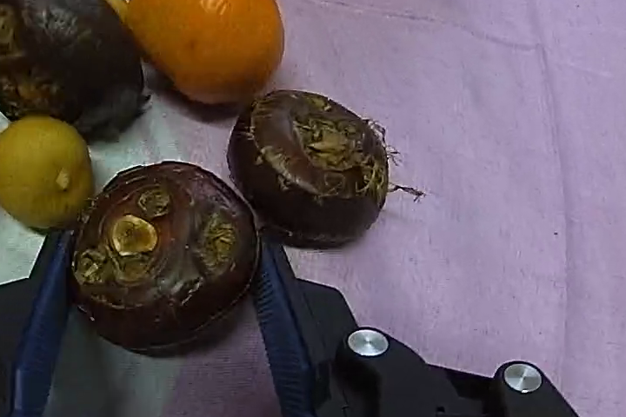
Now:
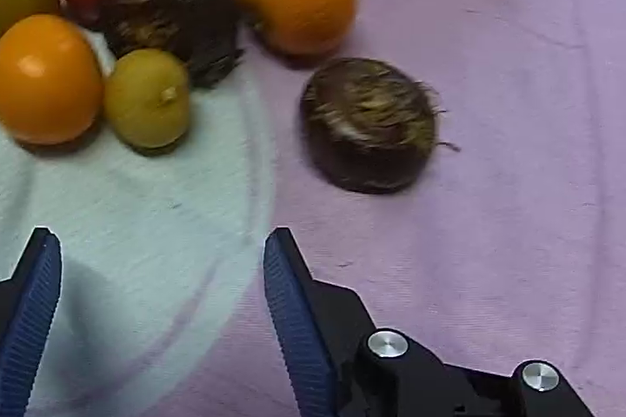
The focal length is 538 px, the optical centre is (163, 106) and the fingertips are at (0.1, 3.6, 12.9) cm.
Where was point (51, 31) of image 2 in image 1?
out of view
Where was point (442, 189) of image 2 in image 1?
[399, 236]
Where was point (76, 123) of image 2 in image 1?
out of view
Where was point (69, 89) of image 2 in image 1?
out of view
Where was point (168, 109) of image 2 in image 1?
[54, 190]
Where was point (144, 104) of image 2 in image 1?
[27, 181]
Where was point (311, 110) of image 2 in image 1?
[251, 154]
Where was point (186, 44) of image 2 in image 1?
[74, 102]
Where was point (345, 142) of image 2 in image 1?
[296, 191]
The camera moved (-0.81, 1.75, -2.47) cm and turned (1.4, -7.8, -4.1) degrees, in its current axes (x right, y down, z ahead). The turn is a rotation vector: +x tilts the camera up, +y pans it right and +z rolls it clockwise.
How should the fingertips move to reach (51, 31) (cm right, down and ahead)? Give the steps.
In image 1: out of view, so can't triangulate
Depth ≈ 15.1 cm
Right of the camera = (x - centre x) · depth / focal length = (51 - 163) · 15.1 / 538 = -3.1 cm
Down from the camera = (y - centre y) · depth / focal length = (31 - 106) · 15.1 / 538 = -2.1 cm
Offset = (right, down, depth) - fingertips = (-3.1, -2.1, 15.1) - (0.1, 3.6, 12.9) = (-3.2, -5.7, 2.2) cm
Would closing now pinch that exact spot? no
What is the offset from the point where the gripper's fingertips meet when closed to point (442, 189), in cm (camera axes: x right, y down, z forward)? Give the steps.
In image 1: (399, 236)
Lens distortion: noticeable, but triangulation still works here
With the camera's turn undone = (399, 236) rotated by (-1.4, 7.8, 4.1) degrees = (483, 281)
Shift in y = 281 - 189 = 92 px
Pixels from centre = 281 - 106 = 175 px
Depth = (focal length · move down - pixels from centre · move ahead) / shift = (538 · 1.75 - 175 · (-2.47)) / 92 = (941.5 - (-432.25)) / 92 = 1373.75 / 92 = 14.9 cm
Right of the camera ≈ 8.7 cm
Down from the camera ≈ 2.6 cm
Offset = (right, down, depth) - fingertips = (8.7, 2.6, 14.9) - (0.1, 3.6, 12.9) = (8.6, -1.0, 2.0) cm
Would closing now pinch that exact spot? no
